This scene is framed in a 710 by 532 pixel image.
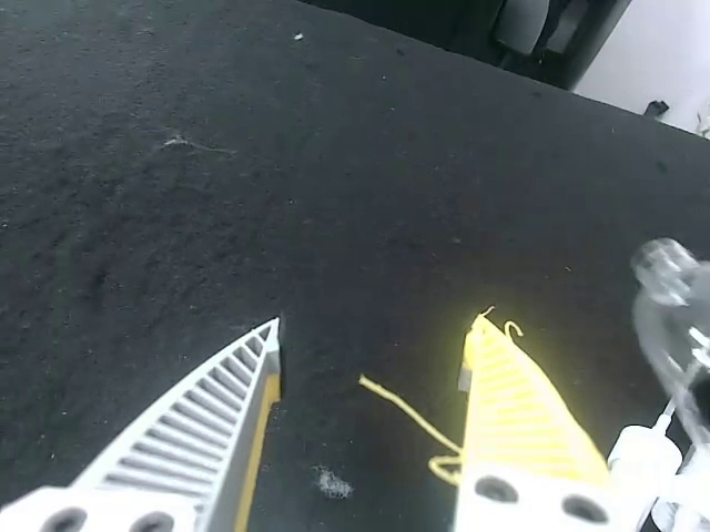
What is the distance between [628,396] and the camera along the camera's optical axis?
0.231 m

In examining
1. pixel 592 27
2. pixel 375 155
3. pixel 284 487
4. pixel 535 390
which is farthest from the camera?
pixel 592 27

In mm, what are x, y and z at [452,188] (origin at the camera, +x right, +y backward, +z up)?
(66, -301, 41)

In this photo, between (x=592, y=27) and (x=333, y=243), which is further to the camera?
(x=592, y=27)

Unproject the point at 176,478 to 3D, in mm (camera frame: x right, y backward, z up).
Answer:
(-27, -83, -36)

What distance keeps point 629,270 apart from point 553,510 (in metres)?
0.251

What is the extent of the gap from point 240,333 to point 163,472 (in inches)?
5.27

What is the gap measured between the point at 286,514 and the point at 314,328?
7.6 centimetres

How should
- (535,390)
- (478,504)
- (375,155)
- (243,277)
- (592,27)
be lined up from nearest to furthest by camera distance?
(478,504) < (535,390) < (243,277) < (375,155) < (592,27)

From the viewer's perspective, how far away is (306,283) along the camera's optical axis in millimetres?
240

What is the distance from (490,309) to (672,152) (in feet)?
0.765

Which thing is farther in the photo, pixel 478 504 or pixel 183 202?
pixel 183 202

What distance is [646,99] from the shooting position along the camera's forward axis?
1.555m

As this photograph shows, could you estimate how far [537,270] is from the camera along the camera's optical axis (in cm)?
27.1

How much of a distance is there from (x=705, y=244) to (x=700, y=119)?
1570mm

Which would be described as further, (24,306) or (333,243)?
(333,243)

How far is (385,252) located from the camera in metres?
0.260

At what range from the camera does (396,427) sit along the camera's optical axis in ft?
0.666

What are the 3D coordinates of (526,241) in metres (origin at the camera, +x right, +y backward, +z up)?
(0.104, -0.284, 0.010)

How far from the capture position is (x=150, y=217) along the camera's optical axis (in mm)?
246

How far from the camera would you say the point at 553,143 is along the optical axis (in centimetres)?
35.0

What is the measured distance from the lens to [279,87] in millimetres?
331

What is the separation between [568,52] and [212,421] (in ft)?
5.383
